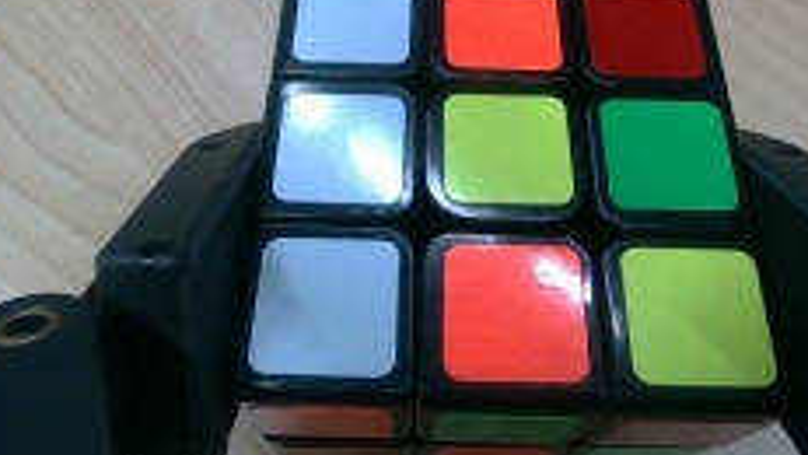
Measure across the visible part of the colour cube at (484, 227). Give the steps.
Actual size ≈ 4.7 cm
Endpoints: (260, 227), (750, 227)
Size in the image = 750 − 260 = 490 px
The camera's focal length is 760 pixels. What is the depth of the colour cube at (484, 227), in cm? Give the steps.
Distance = focal length × actual size / size in the image = 760 × 4.7 / 490 = 7.3 cm
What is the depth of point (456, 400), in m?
0.06
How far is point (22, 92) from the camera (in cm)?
16.4
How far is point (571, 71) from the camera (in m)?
0.08
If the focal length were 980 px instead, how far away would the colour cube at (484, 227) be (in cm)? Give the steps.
Distance = focal length × actual size / size in the image = 980 × 4.7 / 490 = 9.4 cm
